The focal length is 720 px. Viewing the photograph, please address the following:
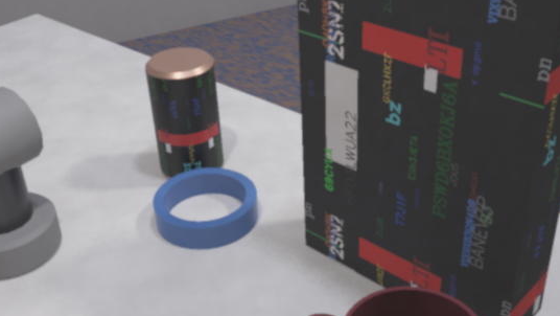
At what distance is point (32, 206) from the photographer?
650 mm

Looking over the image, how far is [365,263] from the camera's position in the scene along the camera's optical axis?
594 mm

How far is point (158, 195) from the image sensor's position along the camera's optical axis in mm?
676

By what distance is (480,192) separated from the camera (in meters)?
0.479

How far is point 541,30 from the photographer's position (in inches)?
15.74

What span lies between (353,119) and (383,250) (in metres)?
0.111

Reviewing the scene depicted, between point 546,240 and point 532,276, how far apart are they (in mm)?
28

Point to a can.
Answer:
[185,110]

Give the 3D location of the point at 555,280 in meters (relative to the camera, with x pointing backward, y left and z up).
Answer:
(-0.588, -0.224, -0.100)

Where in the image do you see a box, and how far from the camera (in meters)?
(442,96), 0.467 meters

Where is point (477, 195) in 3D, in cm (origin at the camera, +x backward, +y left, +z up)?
(-48.1, -13.2, -2.5)

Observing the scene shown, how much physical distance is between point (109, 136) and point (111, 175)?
0.270ft

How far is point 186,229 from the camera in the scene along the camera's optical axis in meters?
0.633

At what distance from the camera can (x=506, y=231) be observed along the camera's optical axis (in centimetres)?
47.7

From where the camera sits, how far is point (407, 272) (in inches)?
22.13
